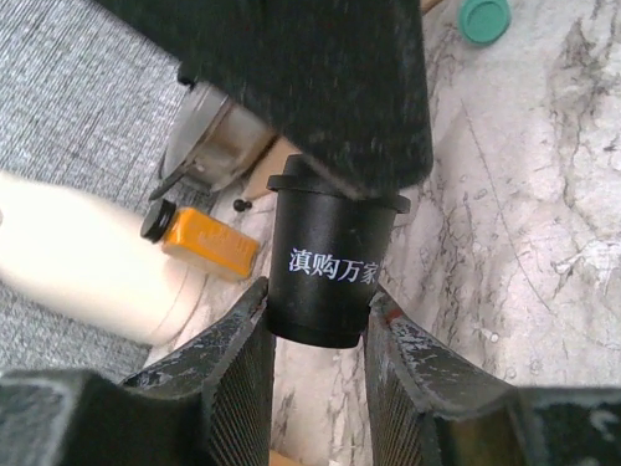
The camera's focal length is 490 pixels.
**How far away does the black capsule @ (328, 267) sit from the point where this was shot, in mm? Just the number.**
114

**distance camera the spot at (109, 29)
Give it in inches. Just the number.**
27.0

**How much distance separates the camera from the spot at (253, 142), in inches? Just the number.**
21.4

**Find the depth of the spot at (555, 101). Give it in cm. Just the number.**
27.8

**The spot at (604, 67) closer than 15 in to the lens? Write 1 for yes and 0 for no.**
1

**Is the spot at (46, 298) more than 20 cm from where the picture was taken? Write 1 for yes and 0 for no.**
1

